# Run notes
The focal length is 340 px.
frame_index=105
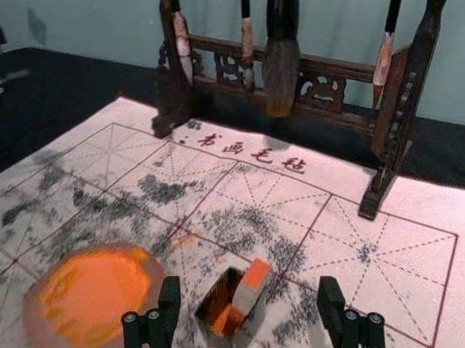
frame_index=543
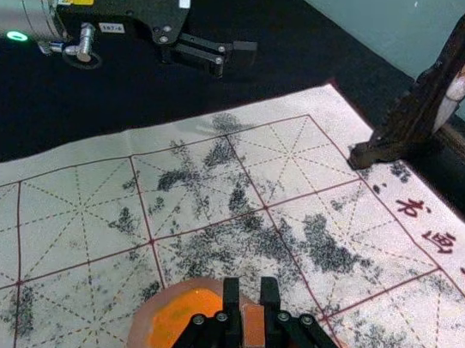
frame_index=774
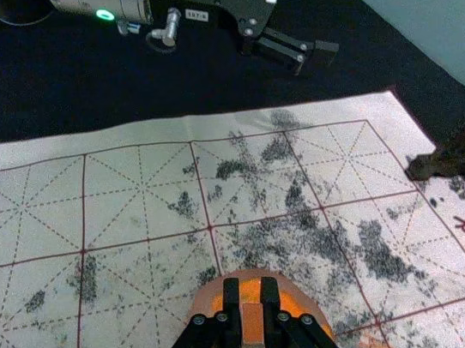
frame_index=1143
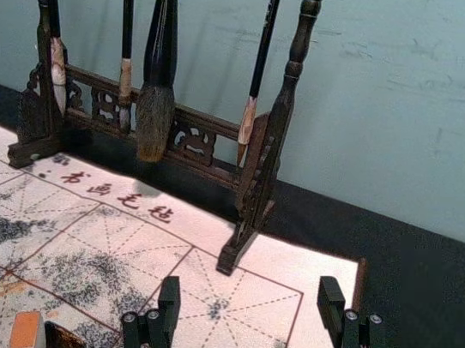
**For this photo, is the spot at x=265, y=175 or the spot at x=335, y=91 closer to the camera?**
spot at x=265, y=175

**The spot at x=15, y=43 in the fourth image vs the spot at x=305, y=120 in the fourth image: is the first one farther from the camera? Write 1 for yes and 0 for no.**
1

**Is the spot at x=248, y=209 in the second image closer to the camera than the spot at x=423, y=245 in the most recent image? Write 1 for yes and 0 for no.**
1

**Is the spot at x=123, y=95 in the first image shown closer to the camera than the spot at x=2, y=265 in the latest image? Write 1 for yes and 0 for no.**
0

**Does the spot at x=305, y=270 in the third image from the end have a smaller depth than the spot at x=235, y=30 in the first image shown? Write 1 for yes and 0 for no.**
1

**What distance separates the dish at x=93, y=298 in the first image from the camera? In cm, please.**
23.1

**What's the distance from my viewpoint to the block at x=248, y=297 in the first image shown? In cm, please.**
16.3

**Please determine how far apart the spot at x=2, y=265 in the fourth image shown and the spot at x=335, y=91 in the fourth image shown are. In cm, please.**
34.1

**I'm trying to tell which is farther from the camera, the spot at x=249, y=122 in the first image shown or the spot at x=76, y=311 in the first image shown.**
spot at x=249, y=122 in the first image shown

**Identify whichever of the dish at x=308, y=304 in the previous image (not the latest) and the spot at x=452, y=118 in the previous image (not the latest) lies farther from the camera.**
spot at x=452, y=118 in the previous image (not the latest)

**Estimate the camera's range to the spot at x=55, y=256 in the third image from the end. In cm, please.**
25.7

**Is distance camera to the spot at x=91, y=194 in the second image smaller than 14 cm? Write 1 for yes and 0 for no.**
0

